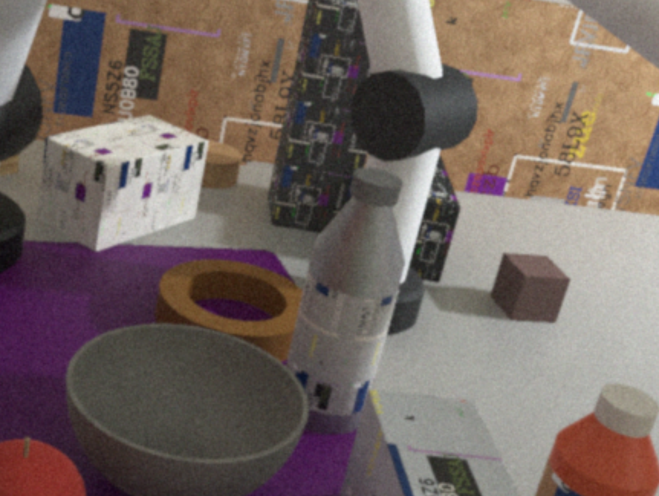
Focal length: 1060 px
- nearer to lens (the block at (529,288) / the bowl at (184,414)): the bowl
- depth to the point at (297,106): 929 mm
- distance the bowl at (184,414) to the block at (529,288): 357 mm
